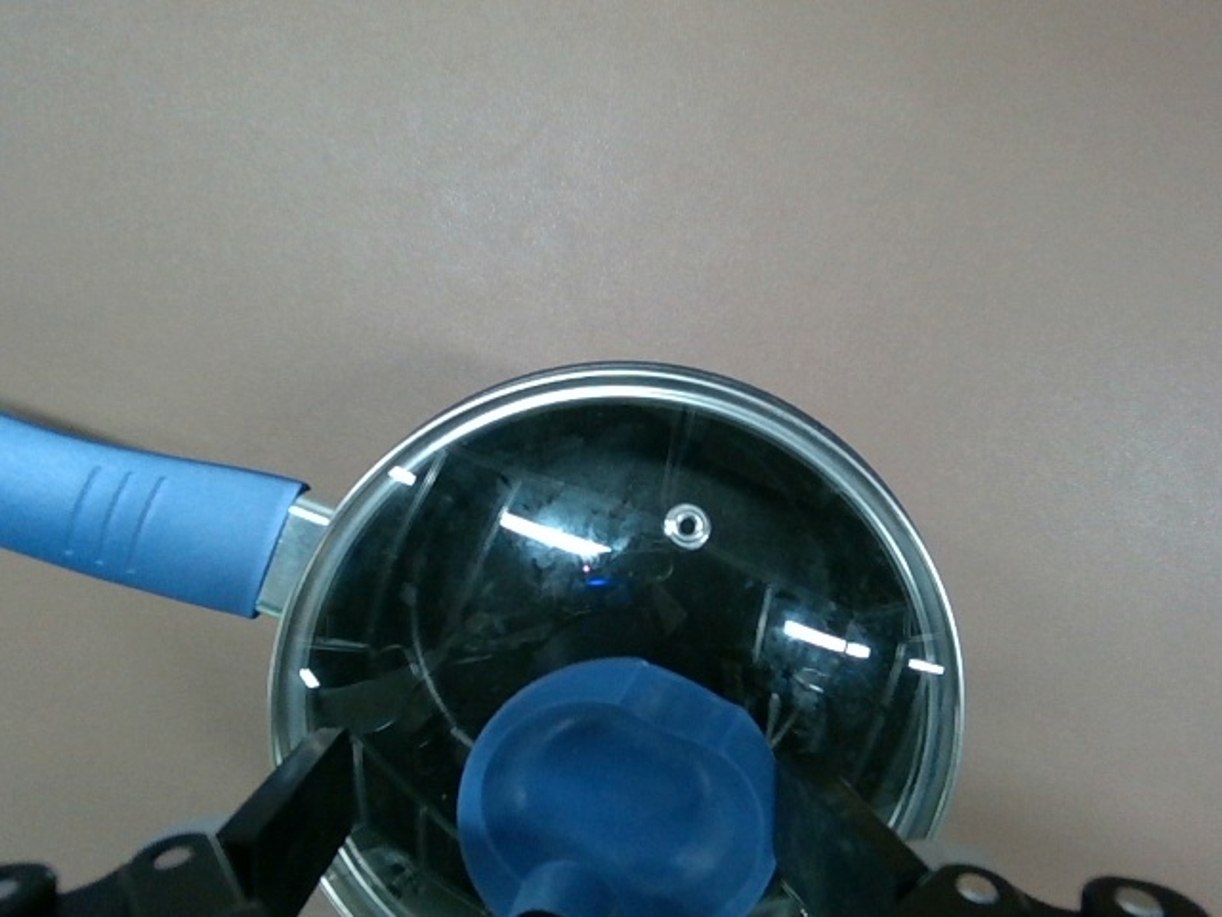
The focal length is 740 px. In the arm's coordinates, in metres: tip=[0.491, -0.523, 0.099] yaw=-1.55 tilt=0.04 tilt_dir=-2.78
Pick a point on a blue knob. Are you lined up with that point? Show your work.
Blue knob: pixel (621, 784)
Spot straight below the gripper: (570, 746)
Gap right in the image ~ 0.011 m
Gap up in the image ~ 0.007 m (as if seen from straight overhead; perspective puts the point's pixel below the landing spot)
Image right, in the arm's axes = (cos(yaw), sin(yaw)) = (cos(-1.55), sin(-1.55)) = (0.021, -1.000)
Image up, in the arm's axes = (-sin(yaw), cos(yaw)) = (1.000, 0.021)
Move = gap right * image right + gap up * image up = 0.011 * (0.021, -1.000) + 0.007 * (1.000, 0.021) = (0.007, -0.011) m
Target = tip + move = (0.491, -0.523) + (0.007, -0.011) = (0.498, -0.534) m
Distance to move = sqrt(0.007**2 + (-0.011)**2) = 0.013 m
Lined up (within 0.02 m)? 0.013 < 0.02, so yes
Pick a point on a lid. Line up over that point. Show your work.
Lid: pixel (631, 526)
Spot straight below the gripper: (570, 746)
Gap right in the image ~ 0.015 m
Gap up in the image ~ 0.047 m
Image right, in the arm's axes = (cos(yaw), sin(yaw)) = (cos(-1.55), sin(-1.55)) = (0.021, -1.000)
Image up, in the arm's axes = (-sin(yaw), cos(yaw)) = (1.000, 0.021)
Move = gap right * image right + gap up * image up = 0.015 * (0.021, -1.000) + 0.047 * (1.000, 0.021) = (0.047, -0.014) m
Target = tip + move = (0.491, -0.523) + (0.047, -0.014) = (0.538, -0.537) m
Distance to move = sqrt(0.047**2 + (-0.014)**2) = 0.049 m
Lined up already (within 0.02 m)? 0.049 >= 0.02, so no
